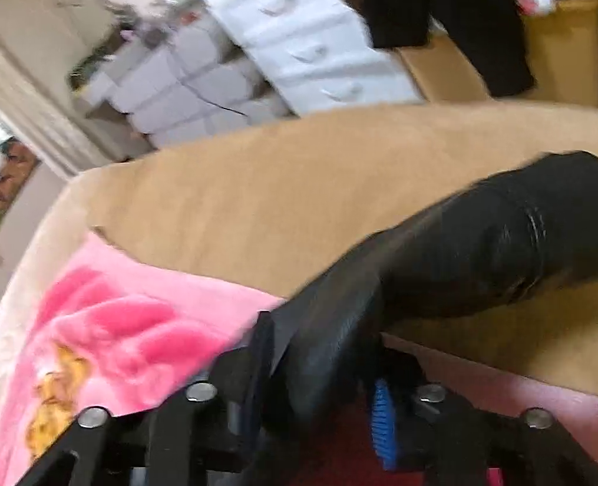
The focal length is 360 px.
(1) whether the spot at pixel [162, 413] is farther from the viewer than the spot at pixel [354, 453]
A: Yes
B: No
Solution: B
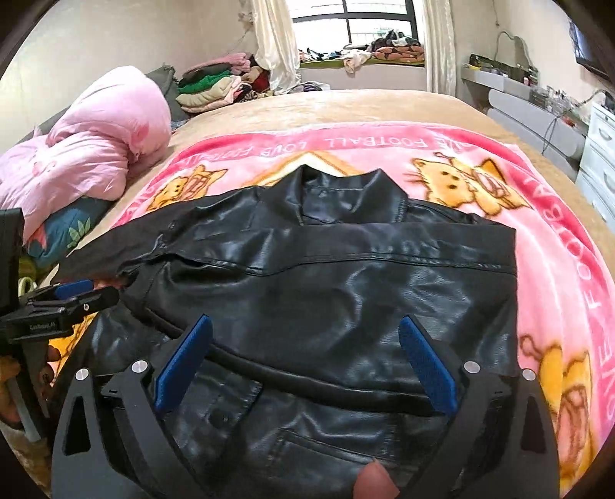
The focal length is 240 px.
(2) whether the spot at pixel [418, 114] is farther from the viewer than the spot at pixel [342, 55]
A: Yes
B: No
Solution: B
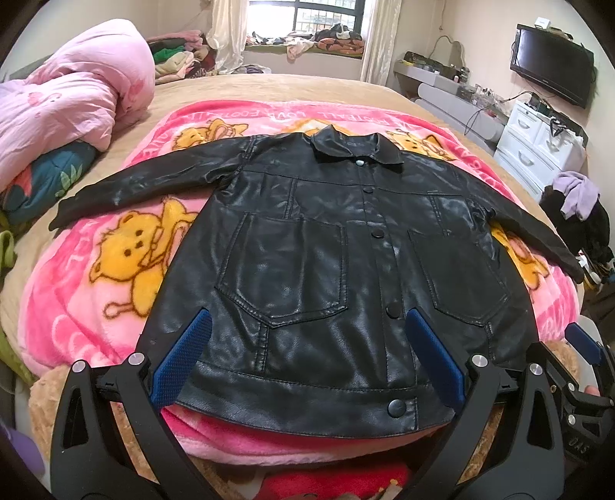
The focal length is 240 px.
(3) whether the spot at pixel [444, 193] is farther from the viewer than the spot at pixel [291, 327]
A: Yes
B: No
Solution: A
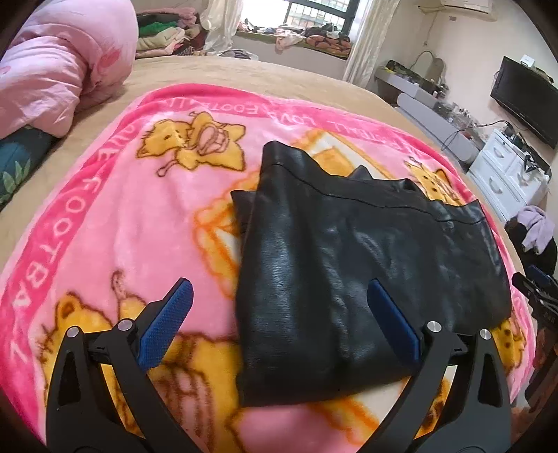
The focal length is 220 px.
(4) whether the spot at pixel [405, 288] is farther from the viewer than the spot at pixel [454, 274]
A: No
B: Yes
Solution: A
